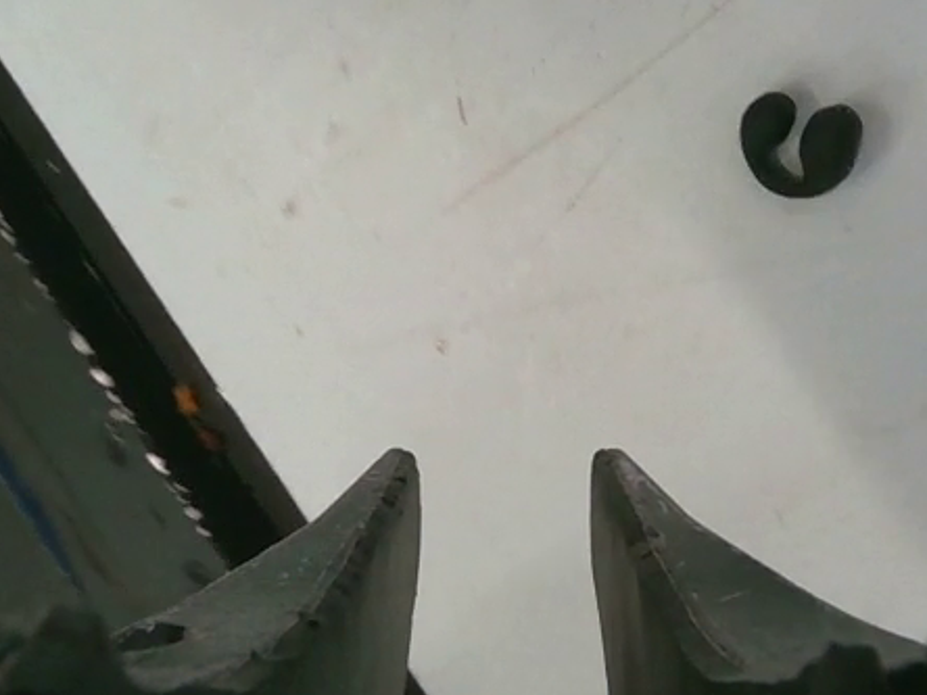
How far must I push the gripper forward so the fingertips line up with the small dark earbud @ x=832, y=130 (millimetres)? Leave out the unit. 82
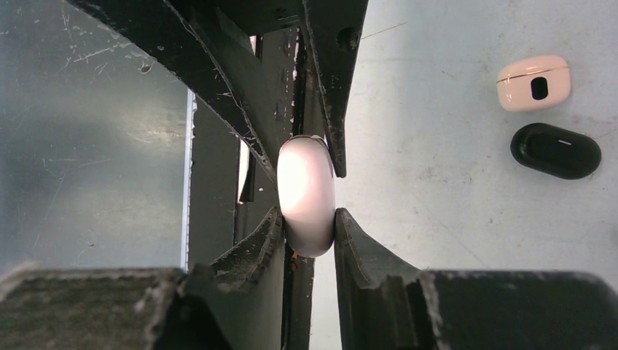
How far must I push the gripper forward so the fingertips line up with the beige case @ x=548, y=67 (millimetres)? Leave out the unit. 152
